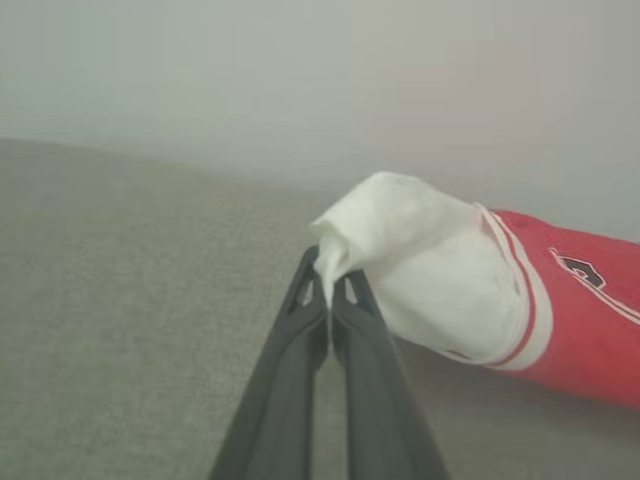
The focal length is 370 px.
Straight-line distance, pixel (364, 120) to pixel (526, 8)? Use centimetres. 21.5 cm.
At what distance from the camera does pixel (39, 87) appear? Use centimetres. 46.7 cm.
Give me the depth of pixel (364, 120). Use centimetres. 46.1 cm.
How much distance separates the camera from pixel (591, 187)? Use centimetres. 49.6 cm.
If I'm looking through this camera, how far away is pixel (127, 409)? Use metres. 0.184 m.
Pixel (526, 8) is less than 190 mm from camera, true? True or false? False.
